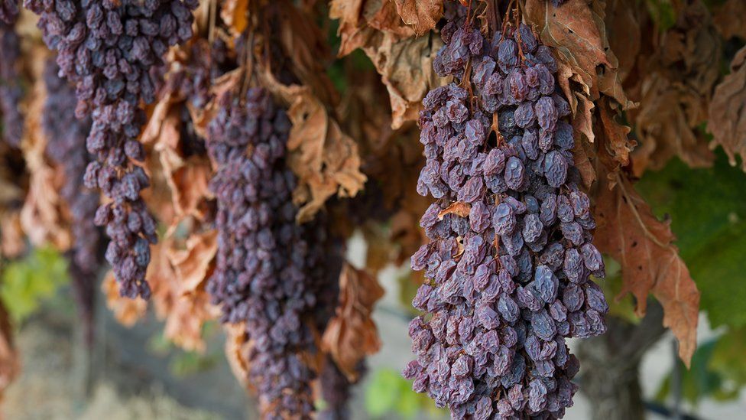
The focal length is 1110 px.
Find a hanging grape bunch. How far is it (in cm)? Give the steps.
Pixel: (502, 234)
Opposite edges: (496, 35), (505, 418)
Apparent size = sqrt((505 - 496)^2 + (418 - 35)^2) = 383 px
Real size: about 19.4 cm
Distance from the camera = focal length * real size / apparent size = 1110 * 19.4 / 383 = 56.2 cm
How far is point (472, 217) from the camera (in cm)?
55.8
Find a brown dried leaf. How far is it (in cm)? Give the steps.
Pixel: (647, 259)
Opposite edges: (604, 180), (695, 346)
Apparent size = sqrt((695 - 604)^2 + (346 - 180)^2) = 189 px
Real size: about 11.5 cm
Distance from the camera = focal length * real size / apparent size = 1110 * 11.5 / 189 = 67.5 cm
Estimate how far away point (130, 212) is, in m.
0.64
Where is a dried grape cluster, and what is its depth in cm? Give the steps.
Pixel: (266, 253)
Opposite edges: (248, 92), (296, 416)
Apparent size = sqrt((296 - 248)^2 + (416 - 92)^2) = 328 px
Real size: about 22.2 cm
Distance from the camera = focal length * real size / apparent size = 1110 * 22.2 / 328 = 75.1 cm
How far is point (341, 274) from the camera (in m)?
0.85
